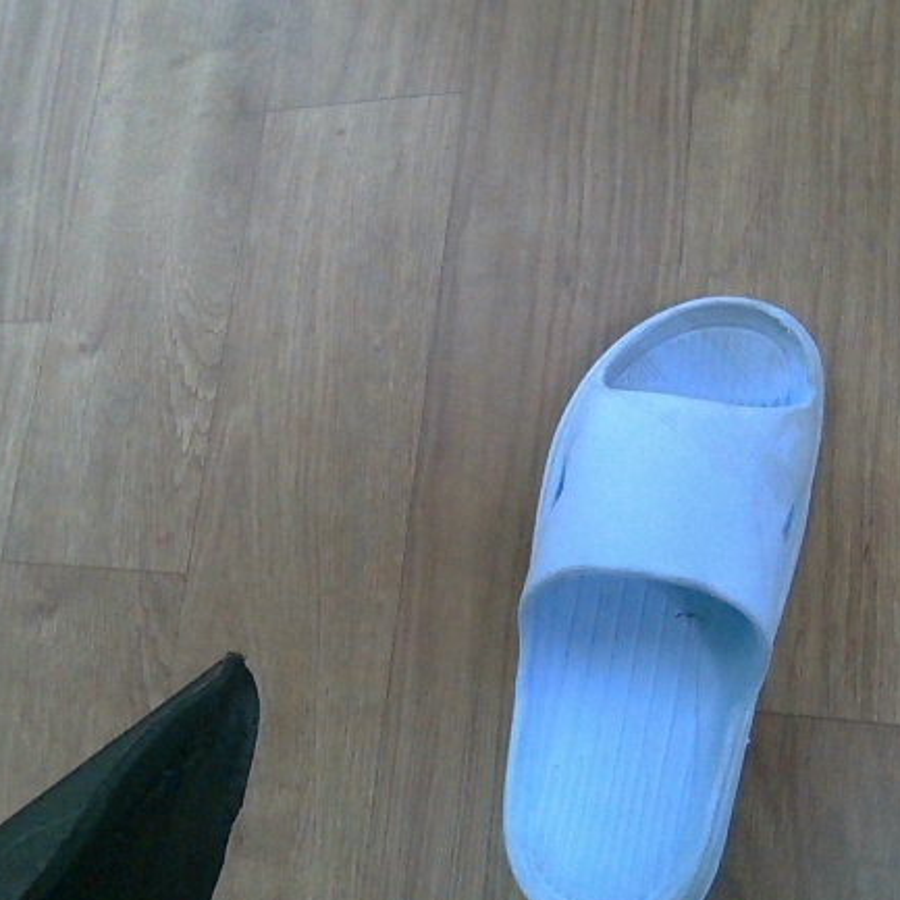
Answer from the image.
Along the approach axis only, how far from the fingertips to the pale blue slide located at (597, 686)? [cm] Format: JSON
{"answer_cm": 14.5}
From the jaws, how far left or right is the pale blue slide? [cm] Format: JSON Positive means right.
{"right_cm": 2.2}
